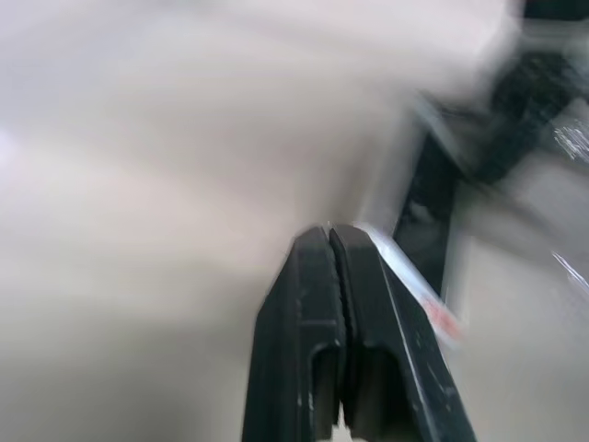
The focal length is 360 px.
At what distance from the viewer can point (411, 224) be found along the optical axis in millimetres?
166

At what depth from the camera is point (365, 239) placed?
0.252 ft

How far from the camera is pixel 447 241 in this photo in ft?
0.551

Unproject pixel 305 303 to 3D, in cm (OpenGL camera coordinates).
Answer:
(0.2, -1.4, -6.2)

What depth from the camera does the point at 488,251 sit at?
18.1 centimetres

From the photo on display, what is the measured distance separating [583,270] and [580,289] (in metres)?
0.015

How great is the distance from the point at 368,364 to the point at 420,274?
0.097m

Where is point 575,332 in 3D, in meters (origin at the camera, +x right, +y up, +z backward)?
(0.124, -0.049, -0.158)

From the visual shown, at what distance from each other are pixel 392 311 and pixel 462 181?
6.23 inches

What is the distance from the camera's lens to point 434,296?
14.7 centimetres

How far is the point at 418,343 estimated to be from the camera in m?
0.059

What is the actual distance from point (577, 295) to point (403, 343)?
6.49 inches

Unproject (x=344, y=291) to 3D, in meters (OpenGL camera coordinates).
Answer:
(0.009, -0.013, -0.066)

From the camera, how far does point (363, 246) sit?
7.5cm

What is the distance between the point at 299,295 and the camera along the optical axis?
0.064 metres

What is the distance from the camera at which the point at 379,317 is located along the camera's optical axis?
2.42 inches
